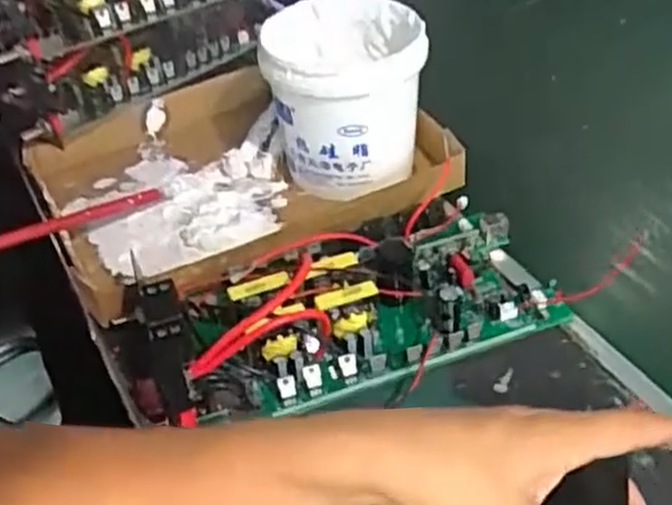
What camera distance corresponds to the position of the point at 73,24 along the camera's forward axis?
65.6 centimetres

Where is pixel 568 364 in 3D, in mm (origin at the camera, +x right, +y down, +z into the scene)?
(151, 72, 482)

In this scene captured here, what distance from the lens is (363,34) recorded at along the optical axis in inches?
24.90

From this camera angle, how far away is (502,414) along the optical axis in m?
0.324

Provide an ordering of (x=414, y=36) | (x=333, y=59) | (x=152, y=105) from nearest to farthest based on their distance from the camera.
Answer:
(x=414, y=36), (x=333, y=59), (x=152, y=105)

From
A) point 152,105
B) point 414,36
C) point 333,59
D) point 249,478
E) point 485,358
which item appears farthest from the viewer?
point 152,105

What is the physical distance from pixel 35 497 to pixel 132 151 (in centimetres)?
41.5

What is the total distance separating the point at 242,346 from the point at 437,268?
164 millimetres

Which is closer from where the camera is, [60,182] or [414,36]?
[414,36]

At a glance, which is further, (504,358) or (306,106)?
(306,106)

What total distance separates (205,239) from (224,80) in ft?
0.665

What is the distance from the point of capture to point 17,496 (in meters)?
0.333

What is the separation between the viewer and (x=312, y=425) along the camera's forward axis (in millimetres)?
318

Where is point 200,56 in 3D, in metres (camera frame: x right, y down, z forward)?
(-0.127, -0.183, 0.742)

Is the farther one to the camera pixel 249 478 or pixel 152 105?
pixel 152 105

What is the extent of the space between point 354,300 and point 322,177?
6.48 inches

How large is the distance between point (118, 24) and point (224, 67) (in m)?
0.115

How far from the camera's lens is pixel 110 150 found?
69.4 cm

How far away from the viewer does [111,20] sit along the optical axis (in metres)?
0.655

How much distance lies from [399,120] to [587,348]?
217 mm

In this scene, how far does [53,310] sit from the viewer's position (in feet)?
3.521

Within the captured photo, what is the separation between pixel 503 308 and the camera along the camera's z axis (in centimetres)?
50.5

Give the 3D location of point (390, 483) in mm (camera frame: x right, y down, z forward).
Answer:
(22, 94, 301)
